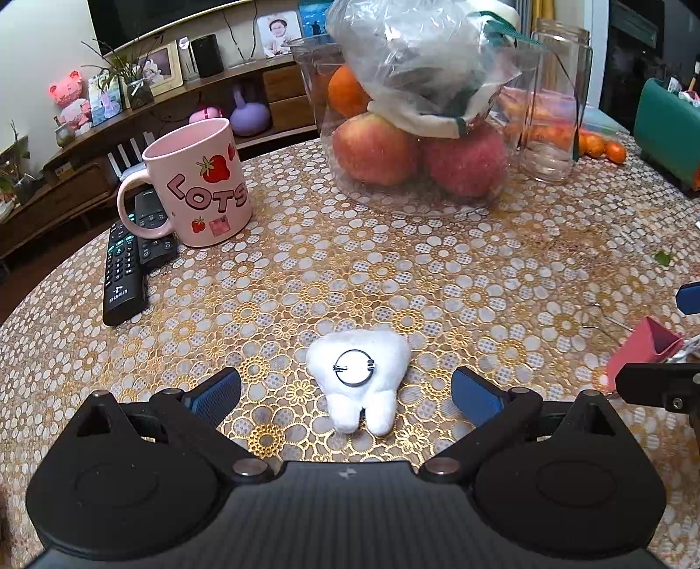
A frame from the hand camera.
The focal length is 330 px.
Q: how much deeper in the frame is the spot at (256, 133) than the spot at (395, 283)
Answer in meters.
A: 1.062 m
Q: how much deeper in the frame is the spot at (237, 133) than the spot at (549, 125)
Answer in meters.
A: 1.038 m
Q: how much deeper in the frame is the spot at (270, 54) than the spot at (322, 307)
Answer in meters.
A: 1.038 m
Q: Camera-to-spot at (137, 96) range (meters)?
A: 1.026 m
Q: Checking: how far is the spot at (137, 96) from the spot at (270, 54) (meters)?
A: 0.662 m
